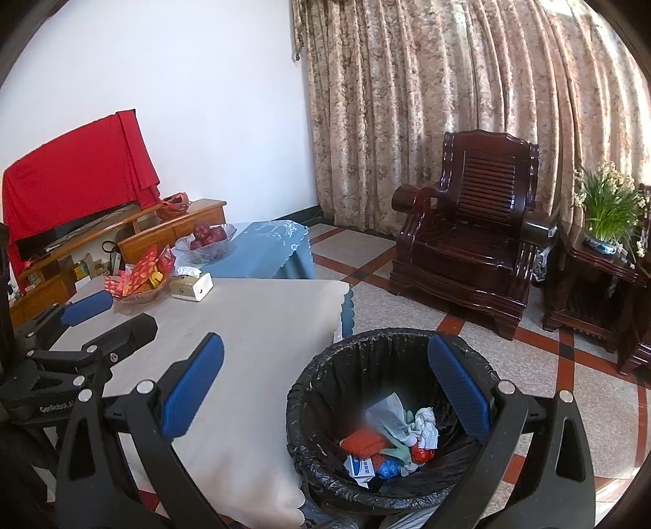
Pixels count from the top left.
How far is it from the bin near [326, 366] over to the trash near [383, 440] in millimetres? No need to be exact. ~226 mm
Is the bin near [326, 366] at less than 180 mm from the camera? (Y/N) N
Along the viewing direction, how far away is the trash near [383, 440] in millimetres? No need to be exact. ~423 mm
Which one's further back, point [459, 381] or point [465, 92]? point [465, 92]
